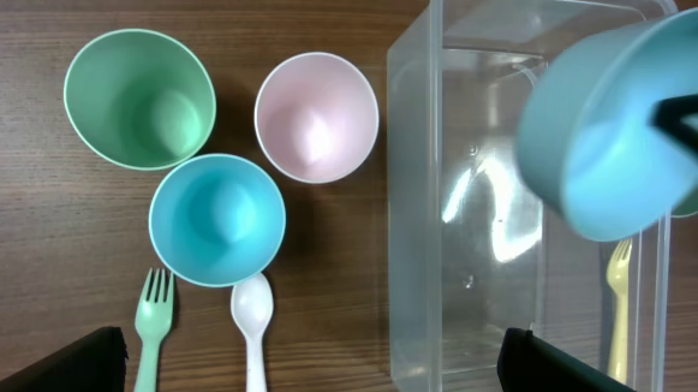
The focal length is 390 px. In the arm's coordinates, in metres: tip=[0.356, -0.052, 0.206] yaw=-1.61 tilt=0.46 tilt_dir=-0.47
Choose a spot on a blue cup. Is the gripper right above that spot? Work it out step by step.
Blue cup: at (219, 215)
Where the gripper would land: (265, 256)
Gap right in the picture ~ -0.029 m
Gap up in the picture ~ 0.020 m
Picture right, in the arm's axes = (cos(yaw), sin(yaw)) = (cos(-1.61), sin(-1.61)) = (-0.039, -0.999)
Picture up, in the arm's axes = (-sin(yaw), cos(yaw)) = (0.999, -0.039)
Move = gap right * picture right + gap up * picture up = -0.029 * (-0.039, -0.999) + 0.020 * (0.999, -0.039) = (0.021, 0.028) m
Goal = tip + move = (0.356, -0.052) + (0.021, 0.028) = (0.377, -0.024) m
Length of the move = sqrt(0.021**2 + 0.028**2) = 0.035 m
Lined up (within 0.02 m)? 0.035 >= 0.02, so no
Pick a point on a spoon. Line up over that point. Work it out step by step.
Spoon: at (250, 296)
Where the gripper would land: (265, 256)
Gap right in the picture ~ -0.004 m
Gap up in the picture ~ -0.043 m
Picture right, in the arm's axes = (cos(yaw), sin(yaw)) = (cos(-1.61), sin(-1.61)) = (-0.039, -0.999)
Picture up, in the arm's axes = (-sin(yaw), cos(yaw)) = (0.999, -0.039)
Move = gap right * picture right + gap up * picture up = -0.004 * (-0.039, -0.999) + (-0.043) * (0.999, -0.039) = (-0.043, 0.006) m
Goal = tip + move = (0.356, -0.052) + (-0.043, 0.006) = (0.313, -0.046) m
Length of the move = sqrt((-0.043)**2 + 0.006**2) = 0.043 m
Lined up already (within 0.02 m)? 0.043 >= 0.02, so no
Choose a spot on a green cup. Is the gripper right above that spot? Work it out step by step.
Green cup: at (138, 91)
Where the gripper would land: (265, 256)
Gap right in the picture ~ -0.083 m
Gap up in the picture ~ 0.108 m
Picture right, in the arm's axes = (cos(yaw), sin(yaw)) = (cos(-1.61), sin(-1.61)) = (-0.039, -0.999)
Picture up, in the arm's axes = (-sin(yaw), cos(yaw)) = (0.999, -0.039)
Move = gap right * picture right + gap up * picture up = -0.083 * (-0.039, -0.999) + 0.108 * (0.999, -0.039) = (0.111, 0.079) m
Goal = tip + move = (0.356, -0.052) + (0.111, 0.079) = (0.467, 0.027) m
Length of the move = sqrt(0.111**2 + 0.079**2) = 0.136 m
Lined up (within 0.02 m)? 0.136 >= 0.02, so no
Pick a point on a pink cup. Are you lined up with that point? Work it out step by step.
Pink cup: at (317, 118)
Where the gripper would land: (265, 256)
Gap right in the picture ~ 0.047 m
Gap up in the picture ~ 0.098 m
Picture right, in the arm's axes = (cos(yaw), sin(yaw)) = (cos(-1.61), sin(-1.61)) = (-0.039, -0.999)
Picture up, in the arm's axes = (-sin(yaw), cos(yaw)) = (0.999, -0.039)
Move = gap right * picture right + gap up * picture up = 0.047 * (-0.039, -0.999) + 0.098 * (0.999, -0.039) = (0.096, -0.051) m
Goal = tip + move = (0.356, -0.052) + (0.096, -0.051) = (0.452, -0.103) m
Length of the move = sqrt(0.096**2 + (-0.051)**2) = 0.109 m
Lined up (within 0.02 m)? 0.109 >= 0.02, so no
